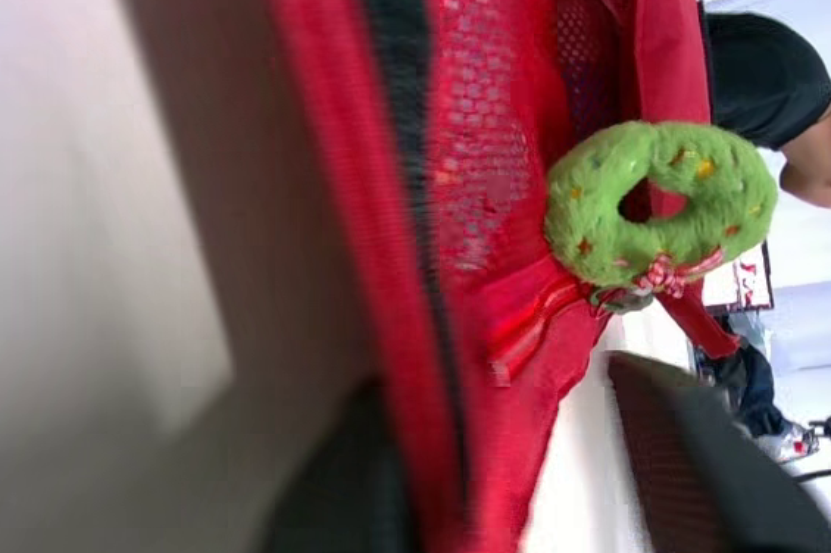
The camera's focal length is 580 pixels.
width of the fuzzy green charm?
6.4 centimeters.
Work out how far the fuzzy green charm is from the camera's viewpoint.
15.9 centimeters.
